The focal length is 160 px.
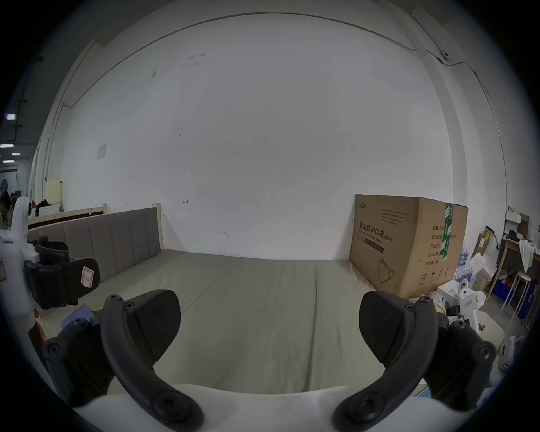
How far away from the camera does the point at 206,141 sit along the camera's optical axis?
1028 millimetres

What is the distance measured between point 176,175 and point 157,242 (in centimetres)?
55.5

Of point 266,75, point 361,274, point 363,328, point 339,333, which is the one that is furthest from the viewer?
point 266,75

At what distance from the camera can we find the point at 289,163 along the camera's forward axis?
1023mm

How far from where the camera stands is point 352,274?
0.85m

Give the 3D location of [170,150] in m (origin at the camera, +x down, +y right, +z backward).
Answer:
(-0.527, -0.800, -1.048)

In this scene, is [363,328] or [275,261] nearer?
[363,328]

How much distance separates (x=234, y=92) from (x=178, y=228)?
1.15m

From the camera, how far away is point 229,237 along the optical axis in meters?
1.11

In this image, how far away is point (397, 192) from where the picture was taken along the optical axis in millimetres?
995

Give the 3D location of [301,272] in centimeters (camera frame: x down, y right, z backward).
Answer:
(33.7, 18.4, -90.2)

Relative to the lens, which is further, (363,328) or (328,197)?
(328,197)

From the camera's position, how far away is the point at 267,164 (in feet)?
3.38

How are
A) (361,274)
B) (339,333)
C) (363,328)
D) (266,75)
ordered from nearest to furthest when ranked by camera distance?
1. (363,328)
2. (339,333)
3. (361,274)
4. (266,75)

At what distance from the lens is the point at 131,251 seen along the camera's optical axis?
0.77 meters

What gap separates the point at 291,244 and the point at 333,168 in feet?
1.98

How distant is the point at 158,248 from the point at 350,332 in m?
1.35

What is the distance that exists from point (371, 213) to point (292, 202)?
0.51 meters

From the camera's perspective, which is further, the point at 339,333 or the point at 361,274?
the point at 361,274

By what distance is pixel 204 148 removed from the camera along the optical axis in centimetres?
103.6

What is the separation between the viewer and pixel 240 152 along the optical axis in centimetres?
102.9

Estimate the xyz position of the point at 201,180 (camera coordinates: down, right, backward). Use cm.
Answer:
(-25.6, -49.9, -106.9)

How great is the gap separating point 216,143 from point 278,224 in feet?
2.38
